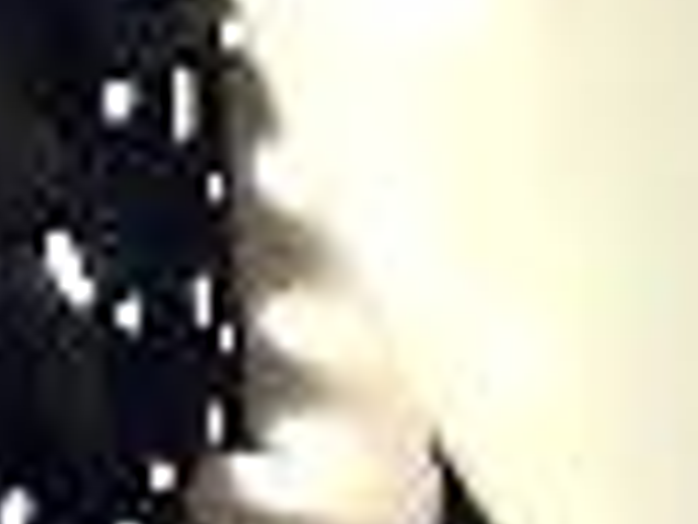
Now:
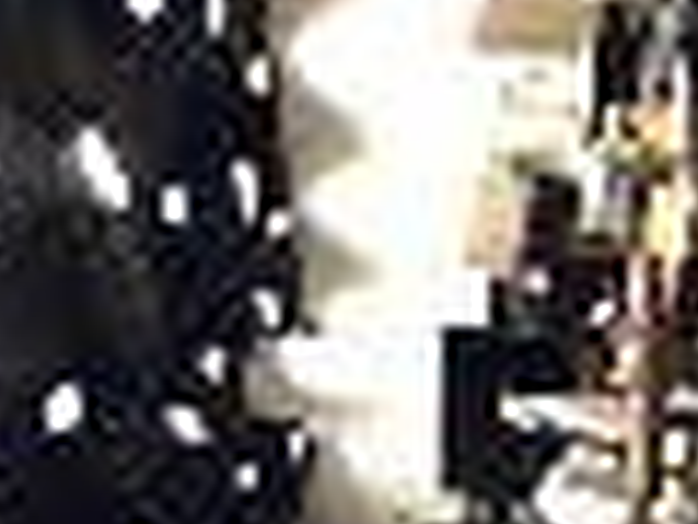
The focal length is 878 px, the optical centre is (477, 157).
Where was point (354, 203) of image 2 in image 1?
[301, 324]
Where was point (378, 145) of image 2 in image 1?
[325, 269]
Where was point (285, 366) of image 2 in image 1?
[229, 482]
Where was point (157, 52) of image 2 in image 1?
[125, 156]
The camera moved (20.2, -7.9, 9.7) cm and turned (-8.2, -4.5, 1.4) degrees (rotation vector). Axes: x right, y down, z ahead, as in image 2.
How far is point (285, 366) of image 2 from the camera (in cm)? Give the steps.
Match in image 1: (229, 482)
Lens distortion: too large to triangulate
Estimated depth ≈ 708.0 cm
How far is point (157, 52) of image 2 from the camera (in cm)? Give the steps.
Match in image 1: (125, 156)
Lens distortion: too large to triangulate
Estimated depth ≈ 514.3 cm
